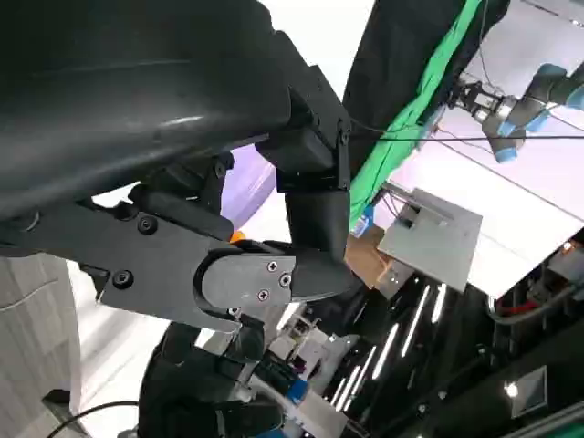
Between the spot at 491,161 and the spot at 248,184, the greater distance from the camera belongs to the spot at 491,161.
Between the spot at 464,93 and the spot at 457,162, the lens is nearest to the spot at 464,93.
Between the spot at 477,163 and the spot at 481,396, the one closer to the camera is the spot at 477,163.
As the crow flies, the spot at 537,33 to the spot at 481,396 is 3.42m.
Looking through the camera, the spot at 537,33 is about 1.71m away.
